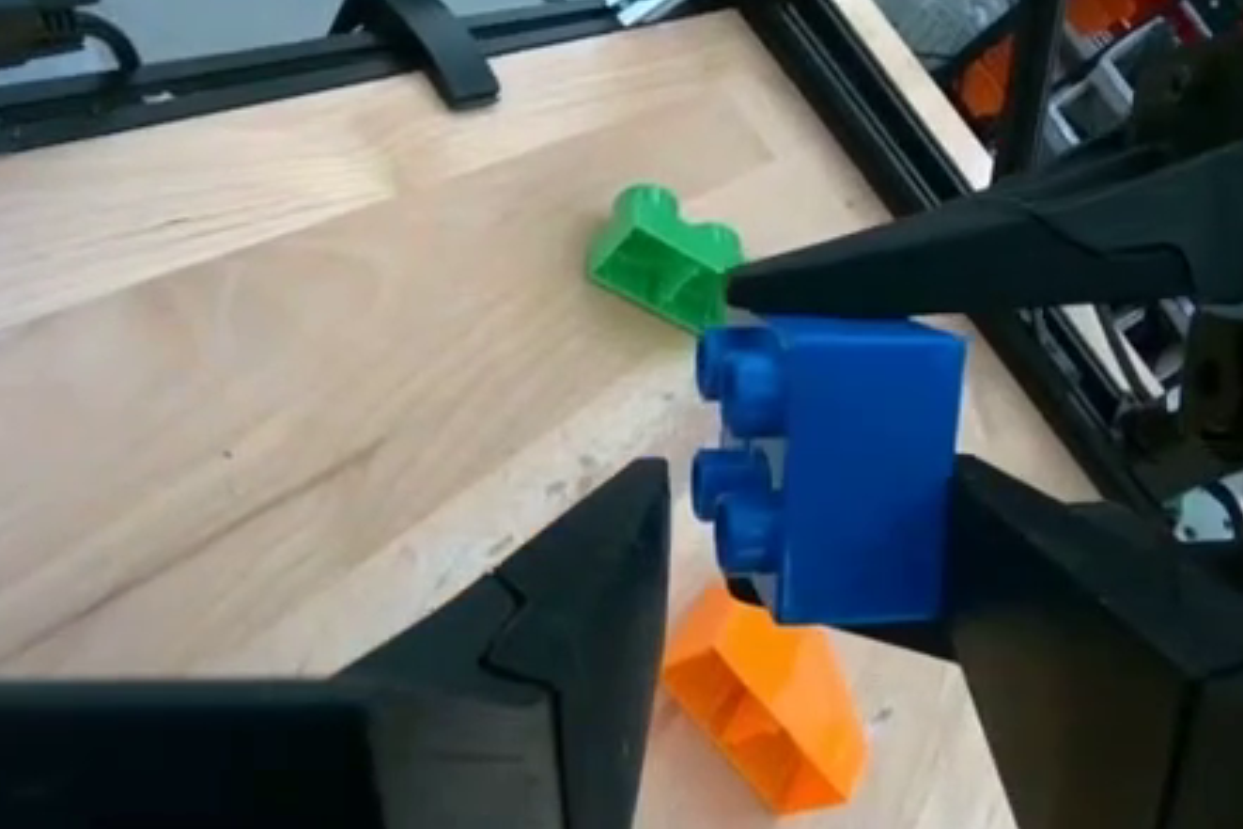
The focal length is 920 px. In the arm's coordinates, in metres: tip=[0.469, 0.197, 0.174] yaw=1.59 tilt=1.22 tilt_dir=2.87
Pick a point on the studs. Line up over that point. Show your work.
Studs: pixel (734, 486)
Spot straight below the gripper: (797, 491)
Offset right in the picture ≈ -0.009 m
Offset up in the picture ≈ -0.002 m
Picture right, in the arm's axes = (cos(yaw), sin(yaw)) = (cos(1.59), sin(1.59)) = (-0.019, 1.000)
Picture up, in the arm's axes = (-sin(yaw), cos(yaw)) = (-1.000, -0.019)
Move = offset right × picture right + offset up × picture up = -0.009 × (-0.019, 1.000) + (-0.002) × (-1.000, -0.019) = (0.002, -0.009) m
New position = tip + move = (0.469, 0.197) + (0.002, -0.009) = (0.471, 0.188) m
Distance to move = √(0.002² + (-0.009)²) = 0.009 m
Lined up to begin with (within 0.02 m)? 0.009 < 0.02, so yes
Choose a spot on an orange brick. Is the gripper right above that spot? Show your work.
Orange brick: pixel (762, 697)
Spot straight below the gripper: (797, 491)
Offset right in the picture ≈ 0.110 m, after correcting for the viewing angle (in raw pixels, the point is left of the landing spot)
Offset up in the picture ≈ 0.044 m, after correcting for the viewing angle (in raw pixels, the point is below the landing spot)
Picture right, in the arm's axes = (cos(yaw), sin(yaw)) = (cos(1.59), sin(1.59)) = (-0.019, 1.000)
Picture up, in the arm's axes = (-sin(yaw), cos(yaw)) = (-1.000, -0.019)
Move = offset right × picture right + offset up × picture up = 0.110 × (-0.019, 1.000) + 0.044 × (-1.000, -0.019) = (-0.046, 0.109) m
New position = tip + move = (0.469, 0.197) + (-0.046, 0.109) = (0.423, 0.306) m
Distance to move = √((-0.046)² + 0.109²) = 0.118 m
Lined up (within 0.02 m)? 0.118 ≥ 0.02, so no
